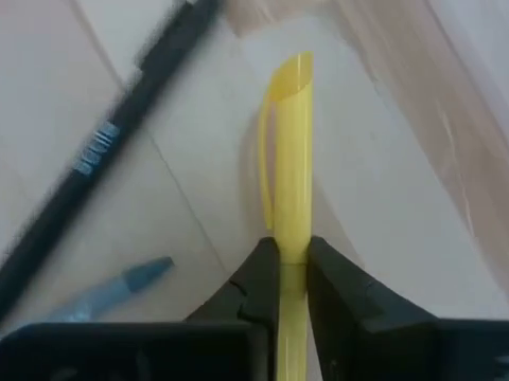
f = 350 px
Suppose the black pen @ (97, 159) gets nudged to the right in the picture; would it end up more centred?
=> yes
Sorting the image centre and the black pen @ (97, 159) by x ascending, which comes first, the centre or the object?
=> the object
